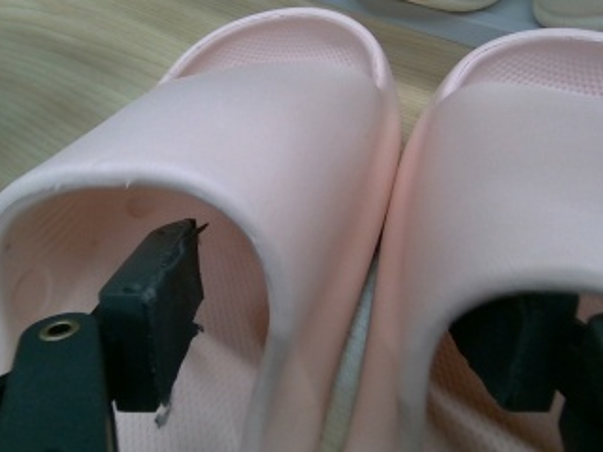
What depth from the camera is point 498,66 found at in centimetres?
13.1

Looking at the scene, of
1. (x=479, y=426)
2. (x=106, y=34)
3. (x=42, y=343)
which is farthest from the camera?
(x=106, y=34)

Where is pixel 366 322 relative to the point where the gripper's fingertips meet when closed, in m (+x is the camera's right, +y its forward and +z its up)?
(0.016, 0.013, -0.021)

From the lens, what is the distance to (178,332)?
0.078m

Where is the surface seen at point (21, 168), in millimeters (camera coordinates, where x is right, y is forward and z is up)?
(-135, 191, 28)

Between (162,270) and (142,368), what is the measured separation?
0.017 meters

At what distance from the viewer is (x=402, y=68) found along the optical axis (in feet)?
0.644

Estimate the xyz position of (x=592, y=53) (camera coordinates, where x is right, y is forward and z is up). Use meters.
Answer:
(0.082, 0.119, 0.049)

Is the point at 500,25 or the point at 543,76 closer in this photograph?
the point at 543,76

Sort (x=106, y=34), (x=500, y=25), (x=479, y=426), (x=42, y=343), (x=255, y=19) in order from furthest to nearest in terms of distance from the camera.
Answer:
(x=106, y=34) → (x=500, y=25) → (x=255, y=19) → (x=479, y=426) → (x=42, y=343)

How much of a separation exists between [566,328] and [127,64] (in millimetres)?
233

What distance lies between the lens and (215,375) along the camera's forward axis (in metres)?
0.120

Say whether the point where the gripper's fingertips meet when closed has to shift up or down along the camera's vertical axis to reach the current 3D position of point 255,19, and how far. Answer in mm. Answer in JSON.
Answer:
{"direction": "up", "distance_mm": 90}

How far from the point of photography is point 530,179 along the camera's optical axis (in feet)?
0.265

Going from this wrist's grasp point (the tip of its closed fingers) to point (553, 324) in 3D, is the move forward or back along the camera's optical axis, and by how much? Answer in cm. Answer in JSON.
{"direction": "back", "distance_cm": 4.5}

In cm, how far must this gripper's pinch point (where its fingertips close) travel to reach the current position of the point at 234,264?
3.7

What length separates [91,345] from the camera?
0.207 feet

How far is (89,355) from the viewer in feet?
0.201

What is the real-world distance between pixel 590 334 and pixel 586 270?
10 millimetres

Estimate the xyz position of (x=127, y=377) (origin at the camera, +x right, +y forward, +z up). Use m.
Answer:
(-0.030, 0.069, -0.026)

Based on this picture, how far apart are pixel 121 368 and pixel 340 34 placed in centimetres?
13.6

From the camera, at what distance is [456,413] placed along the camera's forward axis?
10.3 centimetres

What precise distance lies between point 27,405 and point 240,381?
0.070m

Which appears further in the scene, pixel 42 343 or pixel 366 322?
pixel 366 322

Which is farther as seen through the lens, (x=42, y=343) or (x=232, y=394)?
(x=232, y=394)

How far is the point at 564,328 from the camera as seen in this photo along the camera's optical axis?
0.222ft

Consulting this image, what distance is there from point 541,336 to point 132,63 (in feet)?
0.756
